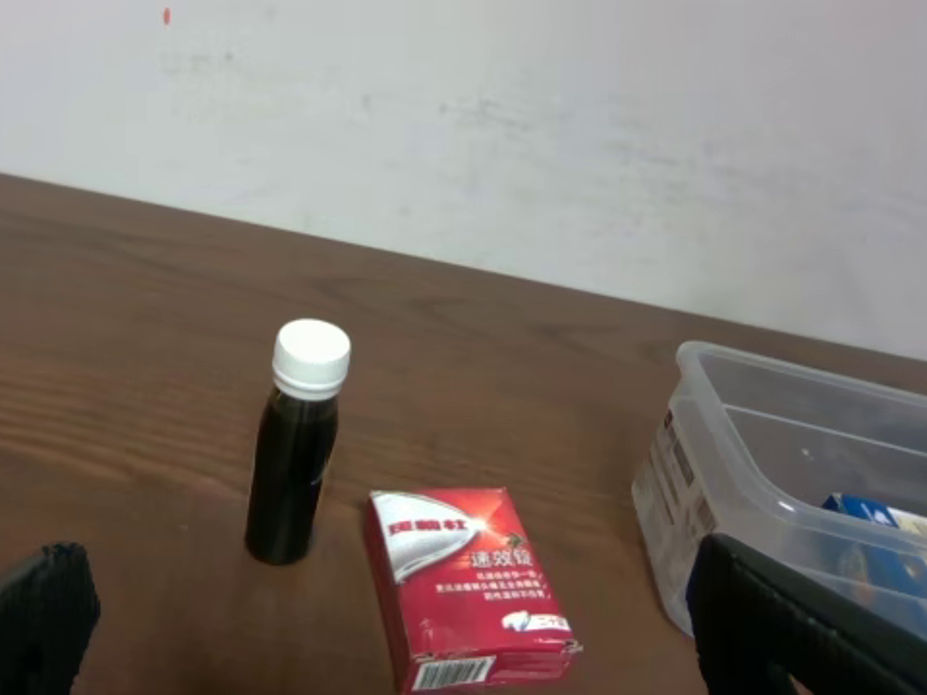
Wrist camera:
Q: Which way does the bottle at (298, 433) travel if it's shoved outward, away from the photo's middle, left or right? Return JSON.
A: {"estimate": "left"}
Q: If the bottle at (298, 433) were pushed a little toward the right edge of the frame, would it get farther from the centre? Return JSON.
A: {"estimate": "no"}
